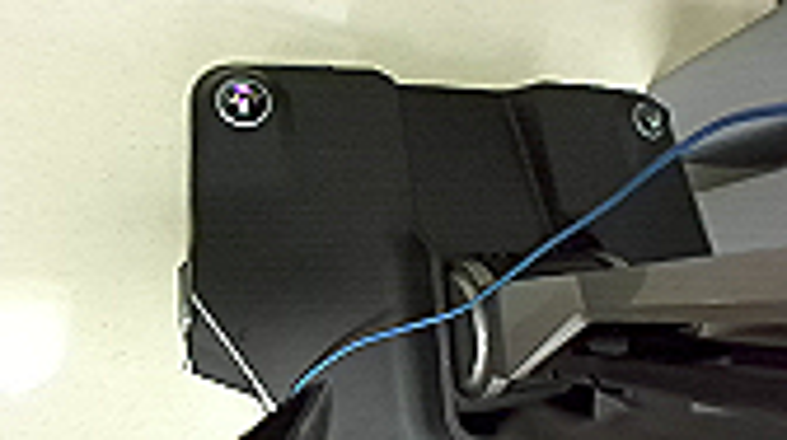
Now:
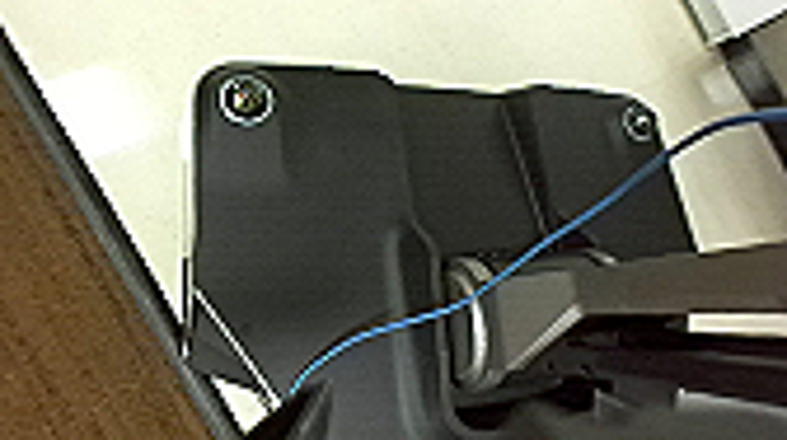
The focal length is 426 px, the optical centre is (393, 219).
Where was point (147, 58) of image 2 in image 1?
[107, 115]
